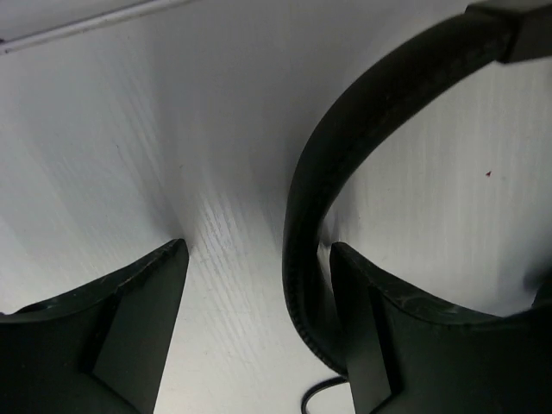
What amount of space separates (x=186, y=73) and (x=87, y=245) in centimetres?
9.0

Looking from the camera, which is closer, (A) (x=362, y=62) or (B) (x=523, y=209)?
(A) (x=362, y=62)

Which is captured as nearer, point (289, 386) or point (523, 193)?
point (523, 193)

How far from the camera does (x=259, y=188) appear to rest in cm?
14.0

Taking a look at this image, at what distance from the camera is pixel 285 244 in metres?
0.11

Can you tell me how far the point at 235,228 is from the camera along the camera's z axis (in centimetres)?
14.9

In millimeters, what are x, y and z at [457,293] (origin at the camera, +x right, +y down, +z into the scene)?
(97, 43, 174)

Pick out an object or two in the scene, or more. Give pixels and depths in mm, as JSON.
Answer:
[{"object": "curved headband", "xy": [345, 147], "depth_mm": 88}]

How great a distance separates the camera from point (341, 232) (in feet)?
0.50

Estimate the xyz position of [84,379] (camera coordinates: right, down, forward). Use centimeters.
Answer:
(-3.9, 3.6, 7.0)

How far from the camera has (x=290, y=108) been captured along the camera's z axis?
0.12 m

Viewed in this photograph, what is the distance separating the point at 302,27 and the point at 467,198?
0.327 feet

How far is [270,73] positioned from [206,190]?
5.2cm

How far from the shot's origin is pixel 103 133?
127 mm

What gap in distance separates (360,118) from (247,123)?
0.05 m

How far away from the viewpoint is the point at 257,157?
13.3 centimetres

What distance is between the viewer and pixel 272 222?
149 millimetres
